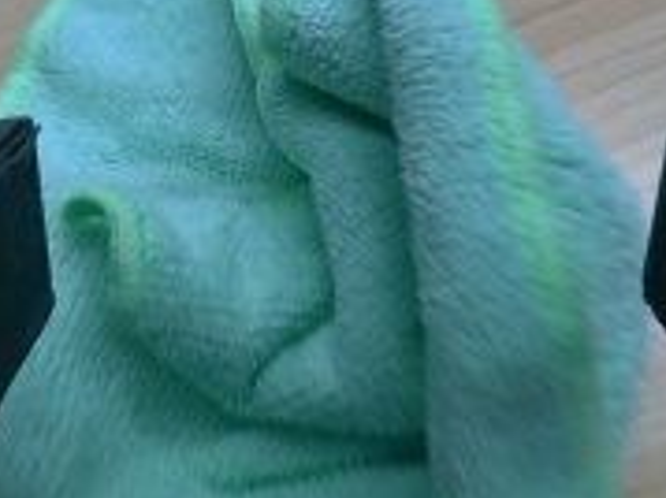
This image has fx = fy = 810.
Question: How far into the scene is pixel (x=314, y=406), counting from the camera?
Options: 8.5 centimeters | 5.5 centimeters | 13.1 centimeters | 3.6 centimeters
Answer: 13.1 centimeters

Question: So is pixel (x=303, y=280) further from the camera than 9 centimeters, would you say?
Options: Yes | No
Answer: Yes

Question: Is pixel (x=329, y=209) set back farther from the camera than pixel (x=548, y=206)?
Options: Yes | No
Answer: Yes

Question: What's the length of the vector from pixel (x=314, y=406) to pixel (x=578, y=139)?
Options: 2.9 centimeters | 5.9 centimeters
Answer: 5.9 centimeters

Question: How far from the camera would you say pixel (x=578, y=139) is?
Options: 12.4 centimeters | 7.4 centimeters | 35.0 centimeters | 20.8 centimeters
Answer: 12.4 centimeters

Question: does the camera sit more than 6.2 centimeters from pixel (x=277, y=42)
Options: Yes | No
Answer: Yes

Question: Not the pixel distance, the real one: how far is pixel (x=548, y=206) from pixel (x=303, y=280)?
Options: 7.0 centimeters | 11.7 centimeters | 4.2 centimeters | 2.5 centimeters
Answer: 4.2 centimeters

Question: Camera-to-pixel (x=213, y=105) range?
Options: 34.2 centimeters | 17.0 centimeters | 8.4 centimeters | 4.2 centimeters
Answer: 17.0 centimeters

